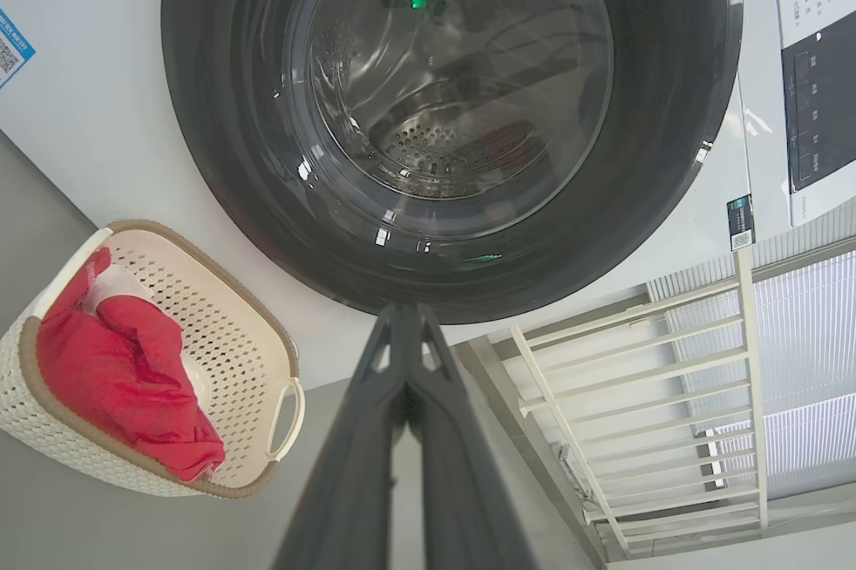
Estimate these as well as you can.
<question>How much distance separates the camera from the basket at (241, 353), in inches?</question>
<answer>23.2 inches</answer>
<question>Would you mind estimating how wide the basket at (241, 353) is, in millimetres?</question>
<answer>313 millimetres</answer>
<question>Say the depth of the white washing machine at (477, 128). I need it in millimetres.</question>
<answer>461 millimetres</answer>
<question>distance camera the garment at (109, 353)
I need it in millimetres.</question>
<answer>438 millimetres</answer>
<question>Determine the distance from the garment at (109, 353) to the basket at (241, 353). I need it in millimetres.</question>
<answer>174 millimetres</answer>
